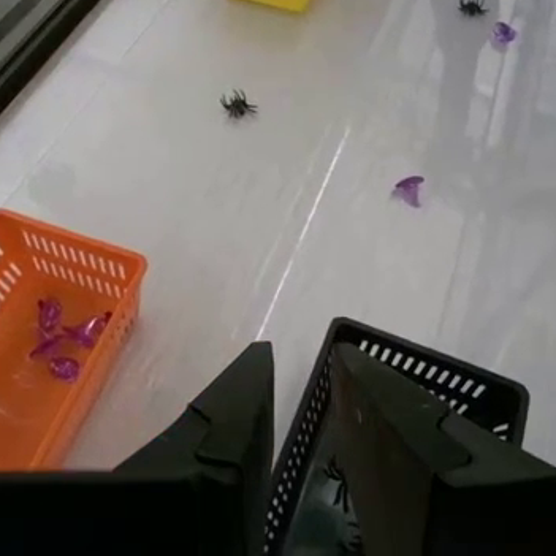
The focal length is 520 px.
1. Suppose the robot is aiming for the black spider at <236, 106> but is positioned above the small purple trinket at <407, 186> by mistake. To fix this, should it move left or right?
Left.
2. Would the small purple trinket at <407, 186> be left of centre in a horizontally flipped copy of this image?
Yes.
